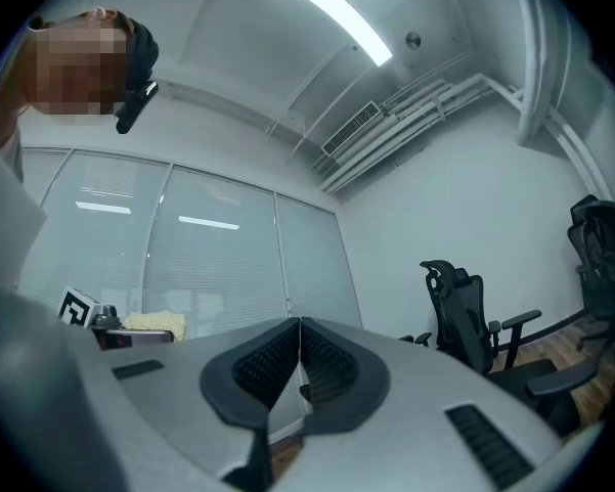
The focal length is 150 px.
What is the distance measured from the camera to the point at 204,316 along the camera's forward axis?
2.851ft

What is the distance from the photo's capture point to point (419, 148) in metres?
1.719

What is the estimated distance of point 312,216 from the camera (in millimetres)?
2053

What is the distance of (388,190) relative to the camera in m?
2.074

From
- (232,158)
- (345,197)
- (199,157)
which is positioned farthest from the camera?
(345,197)

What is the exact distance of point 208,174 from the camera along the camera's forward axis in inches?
50.29

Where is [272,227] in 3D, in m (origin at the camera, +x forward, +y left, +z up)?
(1.546, 0.354, 0.188)

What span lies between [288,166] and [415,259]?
215.0cm

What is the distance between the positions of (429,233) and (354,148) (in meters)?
1.450

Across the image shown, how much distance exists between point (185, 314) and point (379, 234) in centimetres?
231.4

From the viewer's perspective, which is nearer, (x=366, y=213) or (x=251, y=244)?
(x=251, y=244)

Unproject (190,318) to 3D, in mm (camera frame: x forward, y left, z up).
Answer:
(809, 759, -475)

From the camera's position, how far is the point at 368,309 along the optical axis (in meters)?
1.925

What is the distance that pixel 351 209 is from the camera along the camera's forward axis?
2.549m

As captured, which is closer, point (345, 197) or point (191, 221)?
point (191, 221)

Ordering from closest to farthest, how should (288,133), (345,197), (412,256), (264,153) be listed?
(412,256), (264,153), (288,133), (345,197)

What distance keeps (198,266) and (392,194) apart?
2.429 m

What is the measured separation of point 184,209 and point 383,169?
2617 millimetres

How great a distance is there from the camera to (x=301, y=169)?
2315mm

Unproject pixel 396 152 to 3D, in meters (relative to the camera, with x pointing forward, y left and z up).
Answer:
(1.994, -1.373, 1.432)

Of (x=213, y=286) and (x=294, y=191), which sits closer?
(x=213, y=286)

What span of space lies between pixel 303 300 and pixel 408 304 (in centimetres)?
132.4

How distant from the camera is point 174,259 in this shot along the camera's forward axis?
0.872 m
